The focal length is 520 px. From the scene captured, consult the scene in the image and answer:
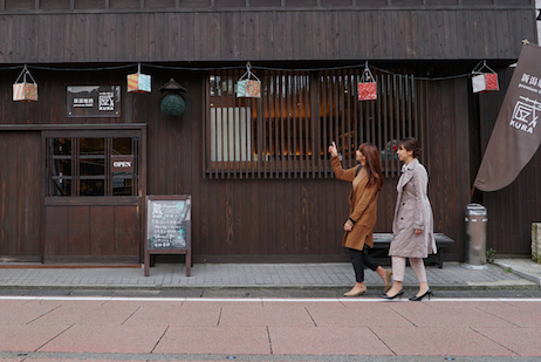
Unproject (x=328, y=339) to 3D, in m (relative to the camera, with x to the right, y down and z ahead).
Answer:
(0.55, 1.57, 5.38)

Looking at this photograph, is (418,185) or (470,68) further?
(470,68)

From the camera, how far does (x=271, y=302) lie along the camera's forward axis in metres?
7.02

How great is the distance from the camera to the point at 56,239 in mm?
8921

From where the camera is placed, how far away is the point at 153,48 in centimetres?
873

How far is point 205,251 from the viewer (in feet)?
30.9

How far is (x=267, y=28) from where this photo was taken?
8952mm

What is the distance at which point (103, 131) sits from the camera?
909 centimetres

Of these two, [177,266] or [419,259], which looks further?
[177,266]

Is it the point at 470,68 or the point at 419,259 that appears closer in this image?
the point at 419,259

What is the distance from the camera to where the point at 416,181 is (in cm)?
697

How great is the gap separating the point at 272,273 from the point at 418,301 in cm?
241

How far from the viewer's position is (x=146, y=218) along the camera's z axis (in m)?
8.41

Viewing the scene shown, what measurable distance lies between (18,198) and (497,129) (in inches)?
336

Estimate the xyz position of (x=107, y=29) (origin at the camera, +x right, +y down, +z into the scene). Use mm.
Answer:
(-2856, -2646, 8623)

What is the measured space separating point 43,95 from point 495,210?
28.1 feet

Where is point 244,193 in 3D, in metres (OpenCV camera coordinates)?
(-0.51, 0.23, 9.49)

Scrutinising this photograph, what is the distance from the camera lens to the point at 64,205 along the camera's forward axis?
352 inches

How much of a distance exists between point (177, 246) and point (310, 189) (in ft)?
8.85

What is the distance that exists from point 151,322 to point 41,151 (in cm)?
472

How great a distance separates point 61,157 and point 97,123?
908 mm
